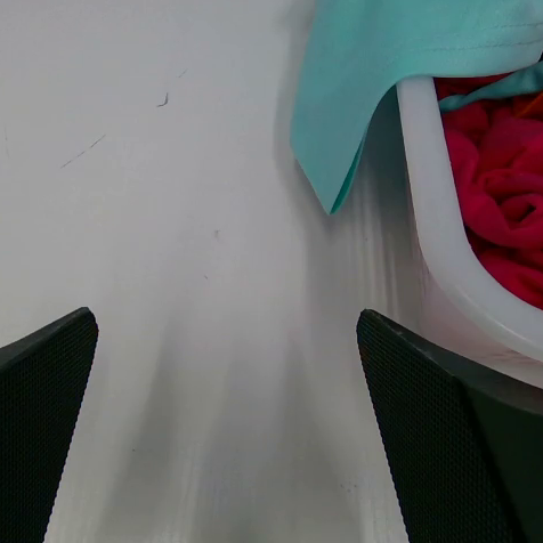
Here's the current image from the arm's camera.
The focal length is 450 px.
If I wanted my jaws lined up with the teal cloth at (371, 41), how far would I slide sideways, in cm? 5.7 centimetres to the right
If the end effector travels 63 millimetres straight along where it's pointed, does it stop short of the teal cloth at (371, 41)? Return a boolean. true
